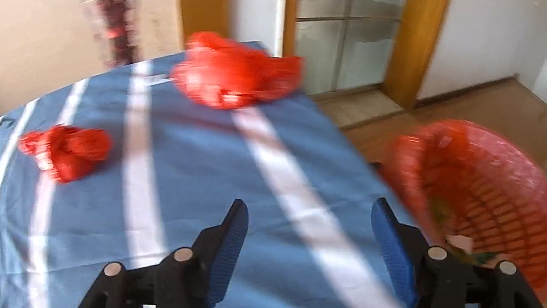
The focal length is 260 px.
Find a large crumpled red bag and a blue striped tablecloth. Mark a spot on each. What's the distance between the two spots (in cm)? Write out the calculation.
Large crumpled red bag: at (237, 78), depth ~ 25.0 cm
Blue striped tablecloth: at (187, 203), depth ~ 19.0 cm
Difference across the image ~ 11.9 cm
Depth difference = 25.0 - 19.0 = 6.0 cm
Total distance = sqrt(difference across the image**2 + depth difference**2) = sqrt(11.9**2 + 6.0**2) = 13.3 cm
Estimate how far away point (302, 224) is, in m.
0.192
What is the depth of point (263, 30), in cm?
84.6
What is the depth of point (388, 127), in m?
1.541
